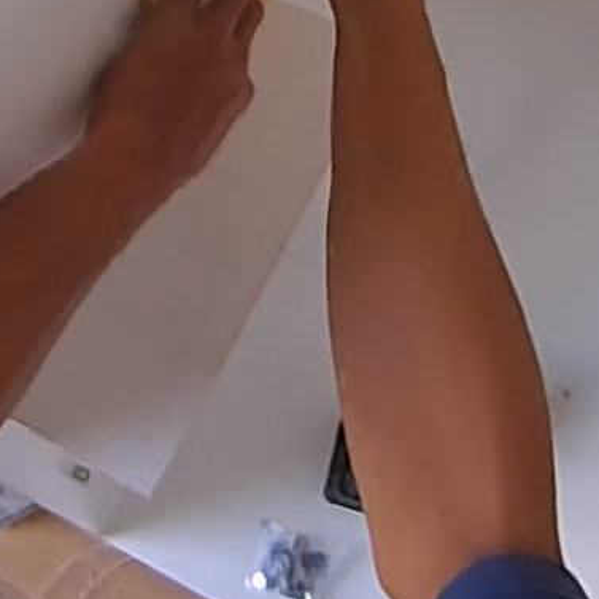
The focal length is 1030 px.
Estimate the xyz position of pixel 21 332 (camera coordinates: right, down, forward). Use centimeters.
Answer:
(-11.3, 1.3, 41.4)

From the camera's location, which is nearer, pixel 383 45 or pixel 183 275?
pixel 383 45

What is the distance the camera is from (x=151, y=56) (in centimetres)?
49.9

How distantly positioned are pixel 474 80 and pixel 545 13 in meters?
0.105

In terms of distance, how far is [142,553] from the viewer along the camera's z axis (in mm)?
1313

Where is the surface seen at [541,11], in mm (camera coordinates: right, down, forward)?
(230, -275, 970)

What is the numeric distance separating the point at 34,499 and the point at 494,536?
1.018 m

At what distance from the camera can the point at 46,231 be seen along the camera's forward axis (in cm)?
43.5

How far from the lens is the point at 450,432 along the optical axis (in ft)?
1.398

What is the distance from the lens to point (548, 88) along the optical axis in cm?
99.0

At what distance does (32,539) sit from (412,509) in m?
1.094

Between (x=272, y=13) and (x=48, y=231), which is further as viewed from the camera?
(x=272, y=13)

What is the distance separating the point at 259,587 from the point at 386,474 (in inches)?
35.10

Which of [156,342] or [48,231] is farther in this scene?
[156,342]

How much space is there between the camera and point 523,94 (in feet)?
3.323

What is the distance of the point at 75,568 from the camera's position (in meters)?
1.379

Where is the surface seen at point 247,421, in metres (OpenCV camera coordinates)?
(-0.068, 0.151, 1.320)

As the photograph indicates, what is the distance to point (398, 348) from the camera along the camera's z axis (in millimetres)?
442

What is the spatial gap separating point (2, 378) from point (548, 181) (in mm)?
740

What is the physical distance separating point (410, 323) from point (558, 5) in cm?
62.1

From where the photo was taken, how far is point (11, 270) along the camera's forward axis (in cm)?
41.5
